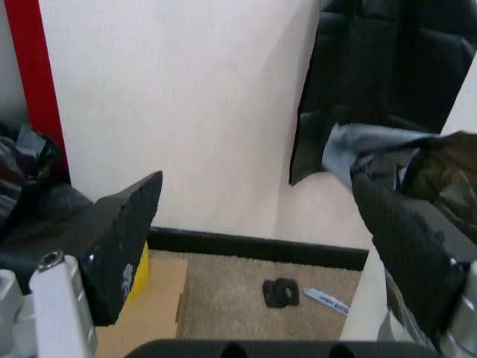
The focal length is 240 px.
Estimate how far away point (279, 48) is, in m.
0.455
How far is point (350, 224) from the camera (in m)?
0.612
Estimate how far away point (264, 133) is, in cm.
51.7
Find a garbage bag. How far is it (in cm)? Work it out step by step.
Pixel: (391, 60)
Opposite edges: (302, 92), (457, 92)
Size in pixels = 457 - 302 = 155 px
Actual size: about 26.4 cm
Depth = focal length * actual size / size in pixels = 240 * 26.4 / 155 = 40.9 cm
